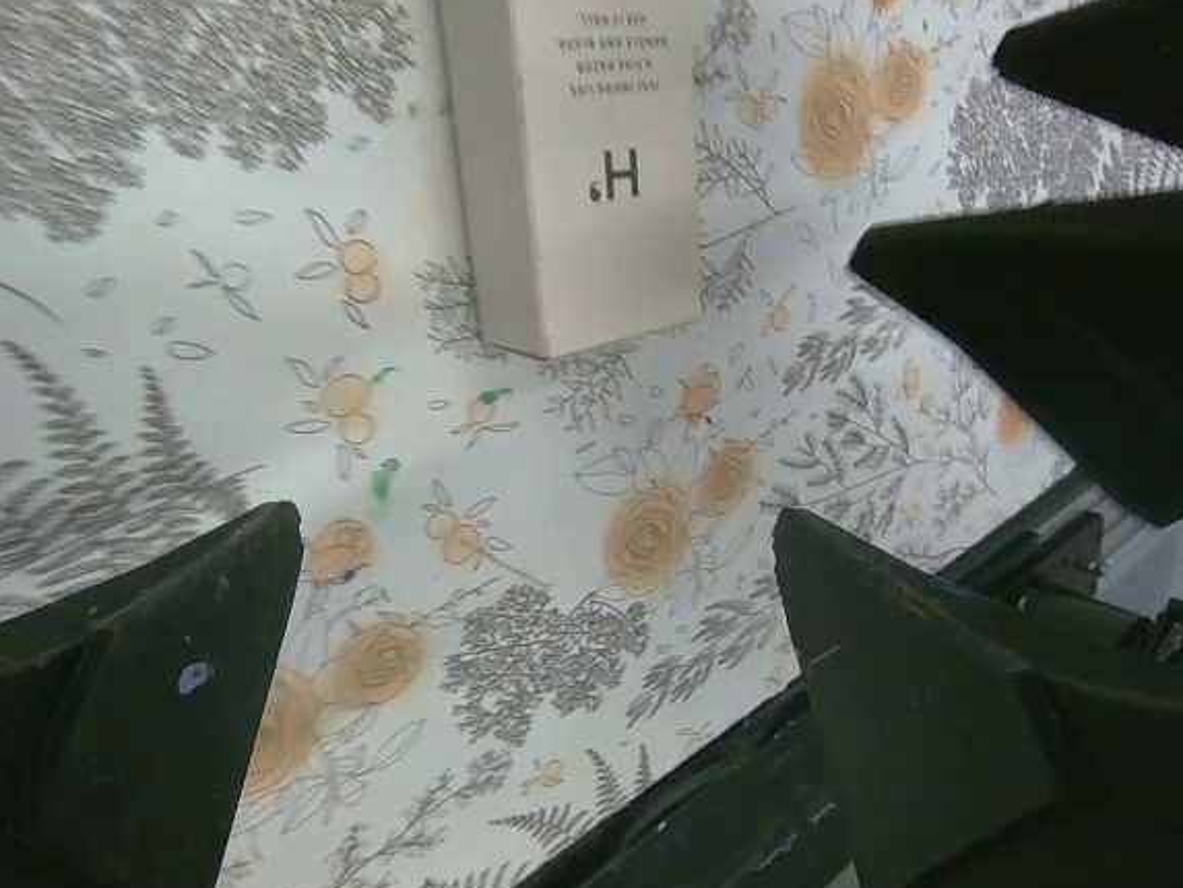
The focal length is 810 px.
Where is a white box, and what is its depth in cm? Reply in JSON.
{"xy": [566, 19], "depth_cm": 19.1}
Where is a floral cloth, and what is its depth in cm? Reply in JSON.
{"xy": [184, 271], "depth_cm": 18.9}
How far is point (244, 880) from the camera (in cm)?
23.1
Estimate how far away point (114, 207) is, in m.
0.178
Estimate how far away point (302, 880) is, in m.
0.242
